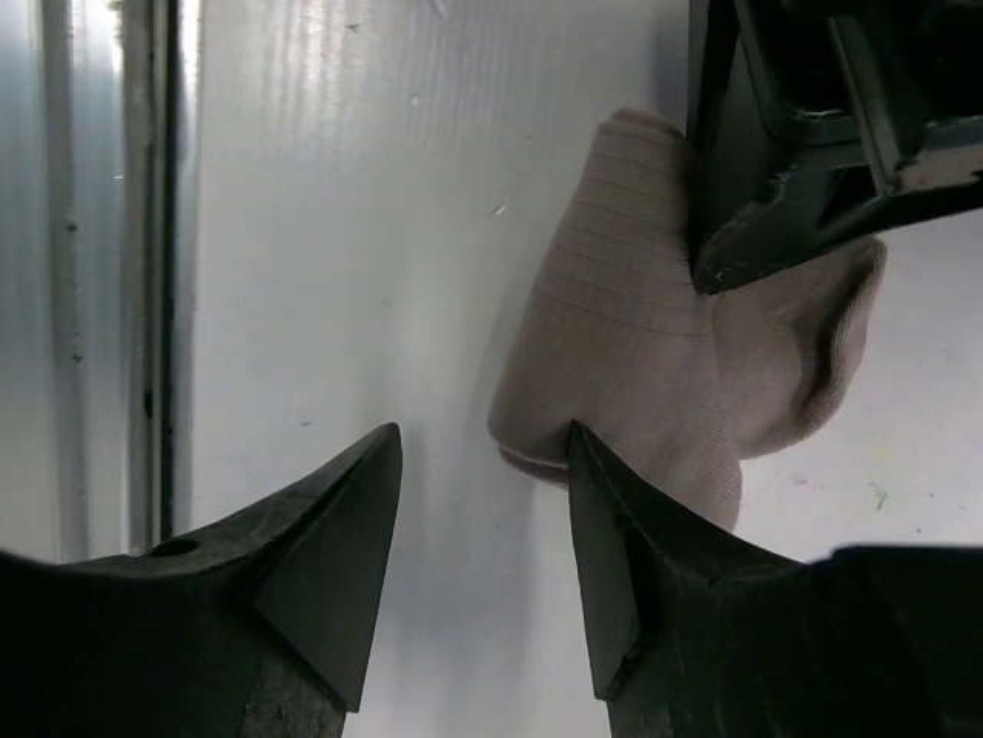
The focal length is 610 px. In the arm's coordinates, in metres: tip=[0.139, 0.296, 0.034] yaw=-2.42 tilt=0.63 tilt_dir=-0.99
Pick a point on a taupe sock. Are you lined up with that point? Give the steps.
Taupe sock: pixel (619, 354)
Where the gripper would land, going straight down: (477, 408)
Offset right in the picture ~ 0.031 m
Offset up in the picture ~ 0.023 m
Picture right, in the arm's axes = (cos(yaw), sin(yaw)) = (cos(-2.42), sin(-2.42)) = (-0.751, -0.661)
Picture up, in the arm's axes = (-sin(yaw), cos(yaw)) = (0.661, -0.751)
Move = offset right * picture right + offset up * picture up = 0.031 * (-0.751, -0.661) + 0.023 * (0.661, -0.751) = (-0.008, -0.038) m
Goal = tip + move = (0.139, 0.296) + (-0.008, -0.038) = (0.131, 0.258) m
Distance to move = sqrt((-0.008)**2 + (-0.038)**2) = 0.039 m
Lined up (within 0.02 m)? 0.039 >= 0.02, so no
